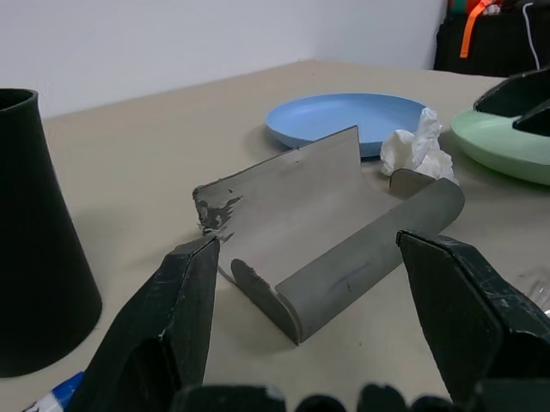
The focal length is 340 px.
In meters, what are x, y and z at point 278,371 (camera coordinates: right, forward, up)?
(0.002, 0.148, -0.071)

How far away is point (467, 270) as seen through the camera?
0.071m

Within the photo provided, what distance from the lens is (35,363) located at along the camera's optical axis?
0.511 ft

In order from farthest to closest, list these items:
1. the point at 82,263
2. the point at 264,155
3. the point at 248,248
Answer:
the point at 264,155
the point at 248,248
the point at 82,263

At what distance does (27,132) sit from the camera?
12.8 cm

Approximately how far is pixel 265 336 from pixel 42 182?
11.9 centimetres

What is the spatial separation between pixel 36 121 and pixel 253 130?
29.2 centimetres

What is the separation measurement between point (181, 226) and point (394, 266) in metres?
0.143

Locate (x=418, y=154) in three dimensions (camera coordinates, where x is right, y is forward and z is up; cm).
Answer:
(11.0, 25.9, 4.1)

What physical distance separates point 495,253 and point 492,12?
113.9 cm

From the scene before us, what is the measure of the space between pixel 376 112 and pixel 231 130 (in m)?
0.190

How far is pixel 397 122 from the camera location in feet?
1.336

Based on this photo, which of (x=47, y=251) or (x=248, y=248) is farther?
(x=248, y=248)

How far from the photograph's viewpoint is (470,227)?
22.5 centimetres

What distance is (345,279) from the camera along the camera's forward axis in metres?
0.168

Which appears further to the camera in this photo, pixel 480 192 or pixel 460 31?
pixel 460 31

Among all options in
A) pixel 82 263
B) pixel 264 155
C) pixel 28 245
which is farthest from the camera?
pixel 264 155

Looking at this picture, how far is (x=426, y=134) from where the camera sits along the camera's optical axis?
258 millimetres

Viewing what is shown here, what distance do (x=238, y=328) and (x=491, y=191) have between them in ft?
0.728

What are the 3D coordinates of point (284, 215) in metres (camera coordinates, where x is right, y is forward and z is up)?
(0.007, 0.239, -0.006)

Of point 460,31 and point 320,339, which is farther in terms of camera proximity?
point 460,31

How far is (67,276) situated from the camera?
6.15 inches

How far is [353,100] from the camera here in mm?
472
